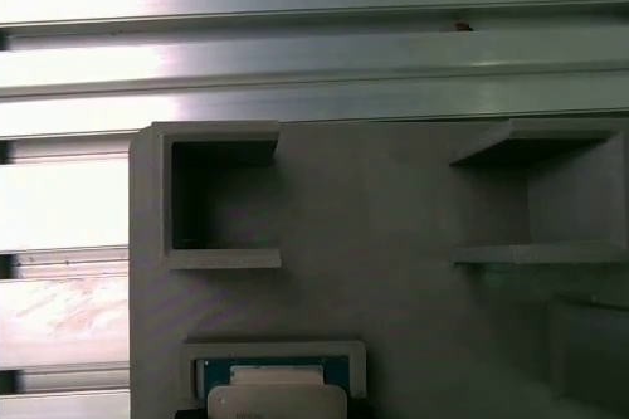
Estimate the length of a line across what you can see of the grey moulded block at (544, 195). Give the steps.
Physical size ≈ 3.8 cm
Endpoints: (544, 120), (544, 263)
Size in the image = 263 - 120 = 143 px
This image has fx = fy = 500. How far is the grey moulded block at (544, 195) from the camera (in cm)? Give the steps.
Depth = focal length × physical size / size in the image = 500 × 3.8 / 143 = 13.3 cm
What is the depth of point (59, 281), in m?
0.172
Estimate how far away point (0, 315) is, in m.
0.172
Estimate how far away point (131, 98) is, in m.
0.175
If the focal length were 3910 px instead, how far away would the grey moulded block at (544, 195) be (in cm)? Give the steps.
Depth = focal length × physical size / size in the image = 3910 × 3.8 / 143 = 103.9 cm
